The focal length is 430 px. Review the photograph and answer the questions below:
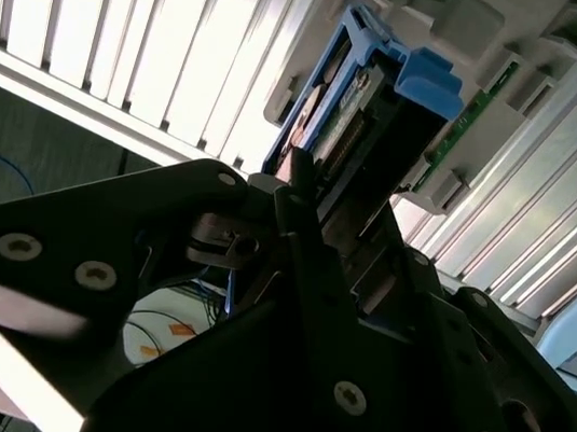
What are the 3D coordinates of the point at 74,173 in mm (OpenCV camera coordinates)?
(-697, -137, 1413)

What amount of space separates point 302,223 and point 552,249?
44.0 cm

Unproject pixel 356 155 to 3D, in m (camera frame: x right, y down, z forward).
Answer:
(0.021, -0.019, 0.134)

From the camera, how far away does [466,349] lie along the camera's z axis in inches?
3.34

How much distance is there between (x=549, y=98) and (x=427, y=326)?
0.334m

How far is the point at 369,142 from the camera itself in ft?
0.430

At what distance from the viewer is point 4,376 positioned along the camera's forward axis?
7.0cm

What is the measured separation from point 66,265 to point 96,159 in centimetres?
144.0

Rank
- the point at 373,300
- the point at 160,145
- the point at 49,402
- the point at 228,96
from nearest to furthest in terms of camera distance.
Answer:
the point at 49,402, the point at 373,300, the point at 228,96, the point at 160,145

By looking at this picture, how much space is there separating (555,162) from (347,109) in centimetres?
34.1

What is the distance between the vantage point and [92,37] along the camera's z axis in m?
0.388

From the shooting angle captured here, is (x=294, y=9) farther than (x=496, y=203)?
No

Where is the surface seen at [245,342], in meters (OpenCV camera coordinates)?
(-0.008, 0.022, 0.076)

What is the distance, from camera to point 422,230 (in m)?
0.449

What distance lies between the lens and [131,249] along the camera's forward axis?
0.078 metres

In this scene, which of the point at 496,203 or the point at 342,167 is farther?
the point at 496,203

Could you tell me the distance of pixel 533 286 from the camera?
1.548ft

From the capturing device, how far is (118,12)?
1.230 feet

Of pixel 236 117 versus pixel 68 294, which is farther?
pixel 236 117

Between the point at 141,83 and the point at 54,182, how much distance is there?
3.992ft

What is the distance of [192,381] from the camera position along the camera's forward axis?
0.213ft

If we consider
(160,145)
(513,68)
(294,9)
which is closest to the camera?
(513,68)
